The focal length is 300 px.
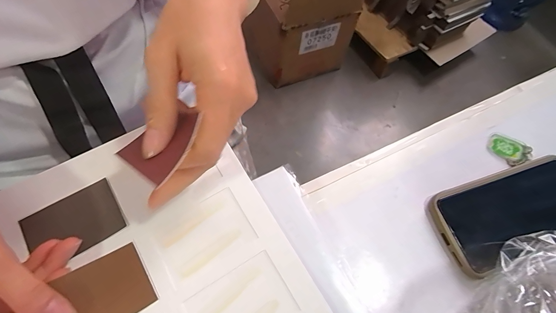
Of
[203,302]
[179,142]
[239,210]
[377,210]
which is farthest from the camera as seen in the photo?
[377,210]

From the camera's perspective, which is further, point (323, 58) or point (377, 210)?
point (323, 58)

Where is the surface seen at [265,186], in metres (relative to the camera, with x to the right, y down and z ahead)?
(-0.011, 0.025, 0.257)

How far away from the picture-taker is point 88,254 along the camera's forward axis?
22.6 cm

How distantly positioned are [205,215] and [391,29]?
142.2cm

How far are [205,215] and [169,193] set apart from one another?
0.05m

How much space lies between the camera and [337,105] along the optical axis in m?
1.30

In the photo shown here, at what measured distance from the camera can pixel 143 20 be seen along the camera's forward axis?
12.19 inches

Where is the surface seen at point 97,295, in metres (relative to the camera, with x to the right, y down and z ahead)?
(-0.125, 0.097, 0.208)

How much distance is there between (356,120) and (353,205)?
1.03 metres

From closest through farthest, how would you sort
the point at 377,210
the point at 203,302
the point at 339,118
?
the point at 203,302 < the point at 377,210 < the point at 339,118

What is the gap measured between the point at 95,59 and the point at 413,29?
137.1cm

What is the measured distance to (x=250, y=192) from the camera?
0.25m

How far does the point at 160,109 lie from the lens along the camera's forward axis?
185 millimetres

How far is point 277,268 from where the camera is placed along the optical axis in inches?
8.98

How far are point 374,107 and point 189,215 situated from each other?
3.921 ft

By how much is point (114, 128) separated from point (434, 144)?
1.133 feet

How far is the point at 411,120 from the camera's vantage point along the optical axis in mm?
1310

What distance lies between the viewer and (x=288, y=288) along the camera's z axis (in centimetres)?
22.2

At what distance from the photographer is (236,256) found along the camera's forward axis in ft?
0.76

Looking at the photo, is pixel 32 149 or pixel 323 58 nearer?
pixel 32 149

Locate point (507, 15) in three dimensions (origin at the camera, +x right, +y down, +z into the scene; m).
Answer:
(1.179, -0.724, 1.538)

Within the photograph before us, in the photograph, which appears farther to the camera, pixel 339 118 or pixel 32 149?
pixel 339 118
